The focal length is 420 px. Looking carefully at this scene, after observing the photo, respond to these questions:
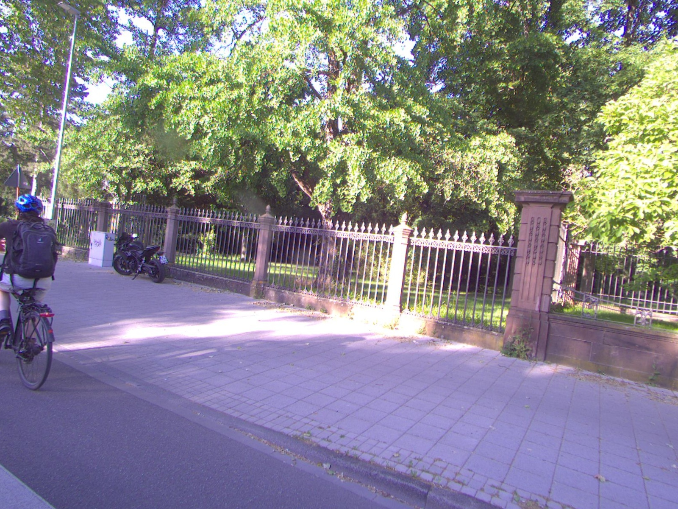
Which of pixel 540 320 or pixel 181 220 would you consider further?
pixel 181 220

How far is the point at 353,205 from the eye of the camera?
9.80 m

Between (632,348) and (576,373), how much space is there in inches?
35.0

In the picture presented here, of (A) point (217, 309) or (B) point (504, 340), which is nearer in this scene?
(B) point (504, 340)

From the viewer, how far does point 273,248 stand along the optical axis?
10.3m

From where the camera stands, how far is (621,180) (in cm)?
538

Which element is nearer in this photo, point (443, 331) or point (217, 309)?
point (443, 331)

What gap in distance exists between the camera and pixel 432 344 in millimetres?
7307

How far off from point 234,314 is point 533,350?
551cm

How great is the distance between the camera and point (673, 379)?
5890 millimetres

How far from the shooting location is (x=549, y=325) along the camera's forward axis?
22.2 feet

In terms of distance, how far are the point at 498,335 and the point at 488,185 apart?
4534mm

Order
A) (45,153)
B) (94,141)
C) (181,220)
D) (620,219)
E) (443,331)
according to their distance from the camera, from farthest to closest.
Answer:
(45,153) → (94,141) → (181,220) → (443,331) → (620,219)

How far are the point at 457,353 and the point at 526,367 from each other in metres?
1.06

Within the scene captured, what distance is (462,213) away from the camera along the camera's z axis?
23.1 m

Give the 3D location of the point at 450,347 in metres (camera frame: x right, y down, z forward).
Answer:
(1.96, 1.56, 7.20)

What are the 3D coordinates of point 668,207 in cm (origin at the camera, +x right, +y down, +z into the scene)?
(410, -56, 508)

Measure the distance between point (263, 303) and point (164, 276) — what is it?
10.2ft

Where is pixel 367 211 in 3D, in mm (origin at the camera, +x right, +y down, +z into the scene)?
(1783, -2570, 25817)

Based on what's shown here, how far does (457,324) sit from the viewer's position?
775cm

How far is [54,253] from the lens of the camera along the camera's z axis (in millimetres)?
3934

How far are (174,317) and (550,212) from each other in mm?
6758

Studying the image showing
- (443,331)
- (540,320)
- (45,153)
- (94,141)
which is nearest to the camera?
(540,320)
